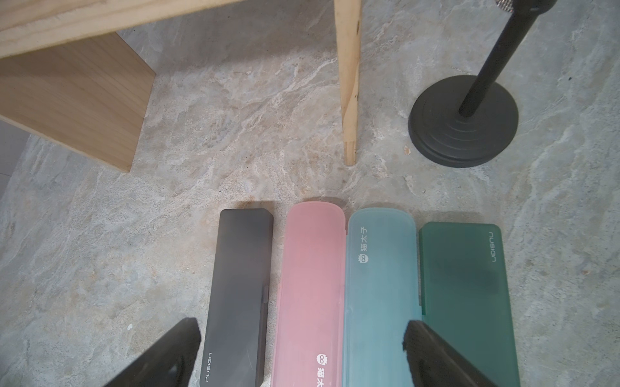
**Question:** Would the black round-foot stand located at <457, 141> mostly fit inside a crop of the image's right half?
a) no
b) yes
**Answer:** b) yes

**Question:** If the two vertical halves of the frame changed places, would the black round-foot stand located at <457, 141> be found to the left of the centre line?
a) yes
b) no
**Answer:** a) yes

